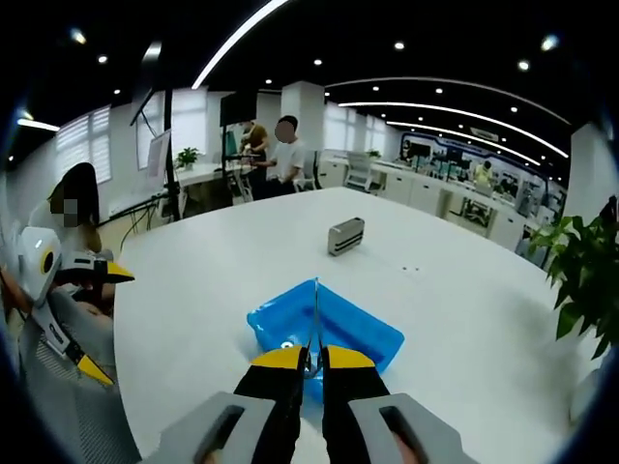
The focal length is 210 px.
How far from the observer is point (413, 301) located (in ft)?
1.139

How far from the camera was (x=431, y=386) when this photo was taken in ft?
0.630

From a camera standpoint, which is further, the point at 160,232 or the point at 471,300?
the point at 160,232

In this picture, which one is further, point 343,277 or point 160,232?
point 160,232

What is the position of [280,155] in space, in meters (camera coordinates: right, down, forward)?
(-0.334, -0.997, 2.011)

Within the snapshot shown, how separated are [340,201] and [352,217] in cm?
21.0

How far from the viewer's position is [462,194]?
201.4 cm

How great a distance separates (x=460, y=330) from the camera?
0.893 feet

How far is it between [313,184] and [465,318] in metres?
2.081

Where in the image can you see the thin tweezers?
(316, 320)

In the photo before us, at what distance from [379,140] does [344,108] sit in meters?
1.594

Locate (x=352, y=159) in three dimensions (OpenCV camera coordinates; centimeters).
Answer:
(61.4, -131.4, 279.7)

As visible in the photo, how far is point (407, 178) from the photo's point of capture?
7.606 ft

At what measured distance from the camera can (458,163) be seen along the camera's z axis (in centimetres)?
376.8

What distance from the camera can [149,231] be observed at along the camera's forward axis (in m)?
0.569

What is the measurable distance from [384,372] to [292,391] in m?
0.223

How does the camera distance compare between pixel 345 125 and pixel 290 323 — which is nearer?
pixel 290 323

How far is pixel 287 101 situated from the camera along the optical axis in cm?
341.3
